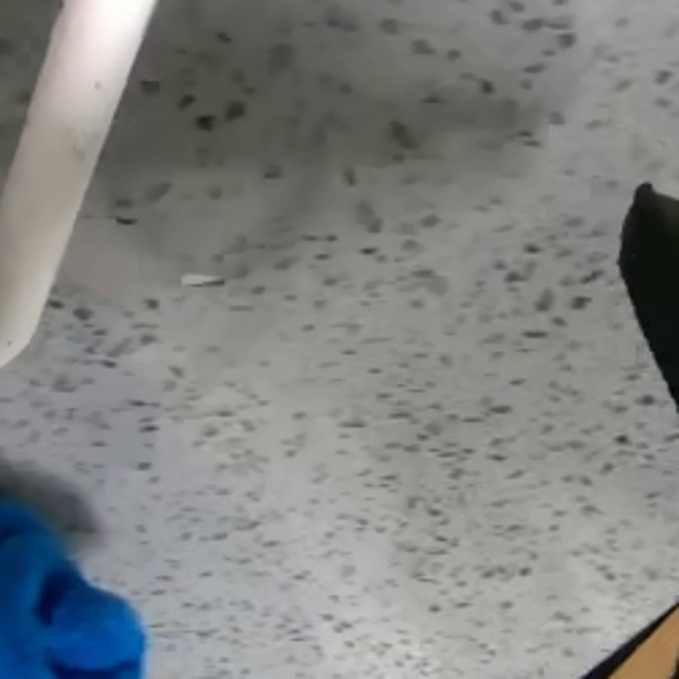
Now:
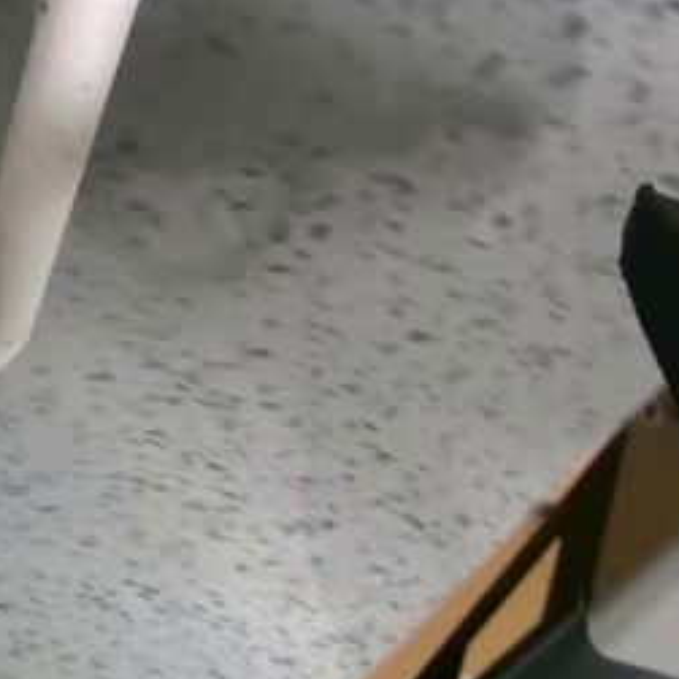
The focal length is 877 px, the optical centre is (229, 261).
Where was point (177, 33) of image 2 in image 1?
[496, 126]
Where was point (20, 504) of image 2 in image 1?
[248, 538]
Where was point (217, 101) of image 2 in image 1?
[517, 185]
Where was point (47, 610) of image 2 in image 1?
[245, 639]
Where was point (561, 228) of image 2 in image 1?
out of view
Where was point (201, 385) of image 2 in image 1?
[441, 436]
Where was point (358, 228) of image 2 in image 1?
[615, 301]
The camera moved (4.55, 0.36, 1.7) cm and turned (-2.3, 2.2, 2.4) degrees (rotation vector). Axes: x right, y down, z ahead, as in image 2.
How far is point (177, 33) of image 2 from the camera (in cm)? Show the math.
In image 1: (496, 126)
Lens distortion: small
Corrected for the turn = (496, 126) rotated by (2.3, -2.2, -2.4) degrees = (455, 81)
Disparity in x = 455 - 177 = 278 px
Pixels from centre = 455 - 229 = 226 px
Depth = (focal length * move right - pixels from centre * move ahead) / disparity = (877 * 4.55 - 226 * 1.7) / 278 = (3990.35 - 384.2) / 278 = 3606.15 / 278 = 13.0 cm
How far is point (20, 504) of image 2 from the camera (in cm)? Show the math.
In image 1: (248, 538)
Lens distortion: small
Corrected for the turn = (248, 538) rotated by (2.3, -2.2, -2.4) degrees = (225, 499)
Disparity in x = 225 - 20 = 205 px
Pixels from centre = 225 - 229 = -4 px
Depth = (focal length * move right - pixels from centre * move ahead) / disparity = (877 * 4.55 - (-4) * 1.7) / 205 = (3990.35 - (-6.8)) / 205 = 3997.15 / 205 = 19.5 cm
